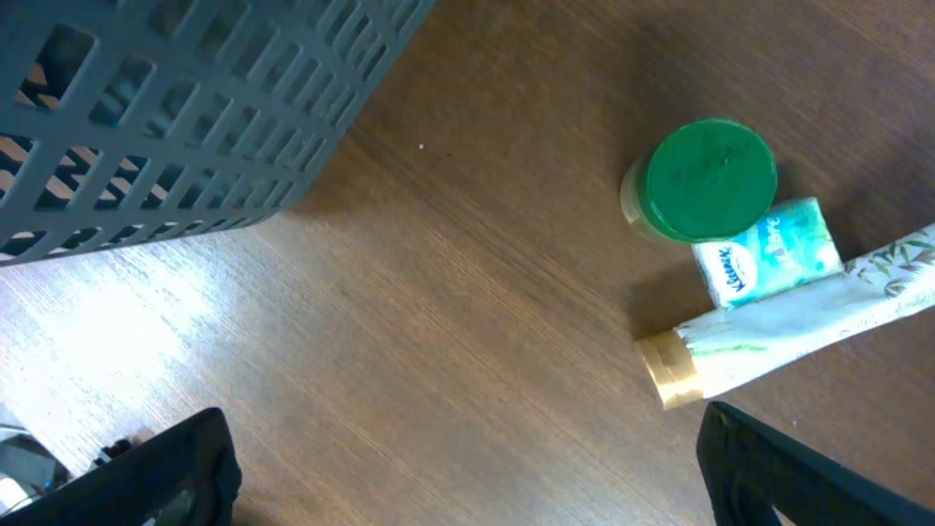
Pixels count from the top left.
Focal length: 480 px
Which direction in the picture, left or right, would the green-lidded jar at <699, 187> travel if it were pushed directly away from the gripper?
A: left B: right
B: right
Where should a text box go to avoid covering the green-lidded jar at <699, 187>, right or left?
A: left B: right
A: left
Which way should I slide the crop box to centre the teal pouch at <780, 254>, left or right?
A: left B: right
B: right
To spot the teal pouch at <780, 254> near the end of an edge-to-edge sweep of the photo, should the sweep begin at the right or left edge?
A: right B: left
B: left
